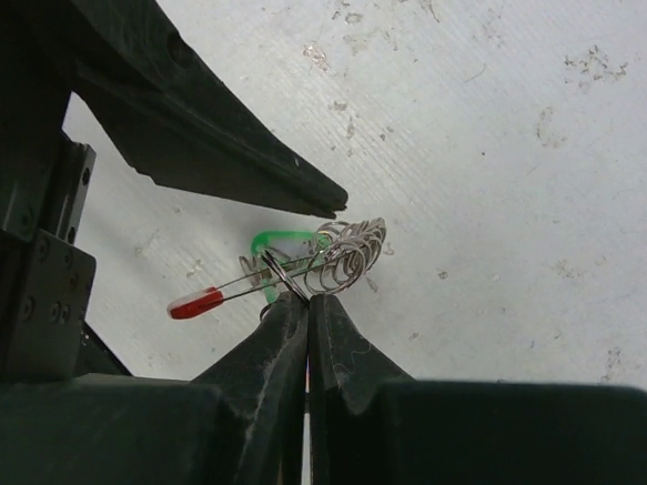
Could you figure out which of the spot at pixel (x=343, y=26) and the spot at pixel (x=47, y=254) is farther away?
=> The spot at pixel (x=343, y=26), it's more distant.
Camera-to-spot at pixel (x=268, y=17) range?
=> The spot at pixel (x=268, y=17) sits about 30 cm away.
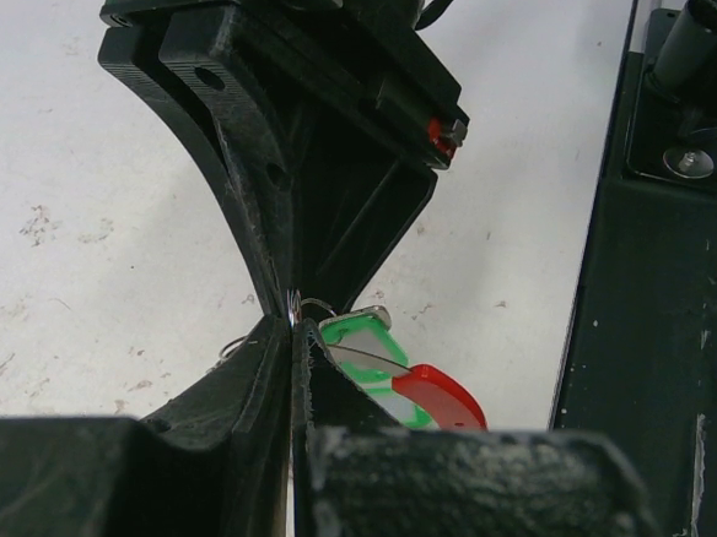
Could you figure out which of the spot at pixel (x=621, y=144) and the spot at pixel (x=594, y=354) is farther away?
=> The spot at pixel (x=621, y=144), it's more distant.
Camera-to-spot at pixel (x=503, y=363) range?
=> The spot at pixel (x=503, y=363) sits about 30 cm away.
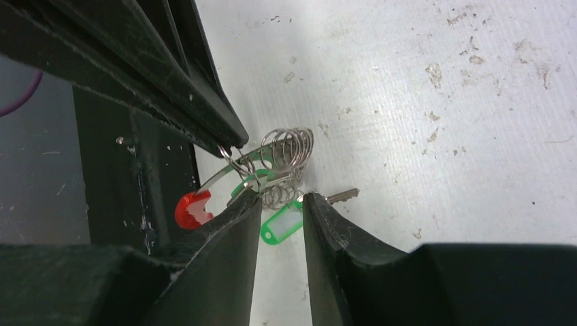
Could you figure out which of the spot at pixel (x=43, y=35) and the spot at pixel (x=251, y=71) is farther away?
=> The spot at pixel (x=251, y=71), it's more distant.
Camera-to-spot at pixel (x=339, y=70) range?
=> The spot at pixel (x=339, y=70) sits about 26 cm away.
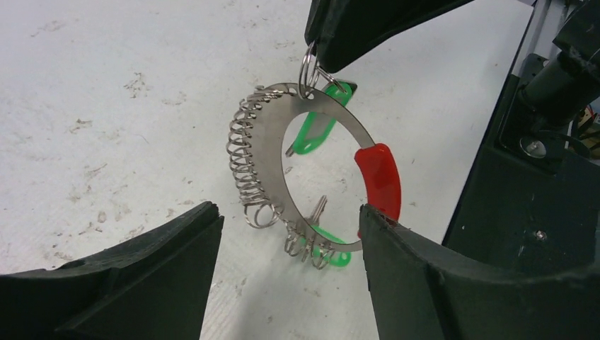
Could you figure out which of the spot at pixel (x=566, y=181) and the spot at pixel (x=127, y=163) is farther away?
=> The spot at pixel (x=566, y=181), it's more distant.
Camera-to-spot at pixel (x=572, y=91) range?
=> The spot at pixel (x=572, y=91) sits about 33 cm away.
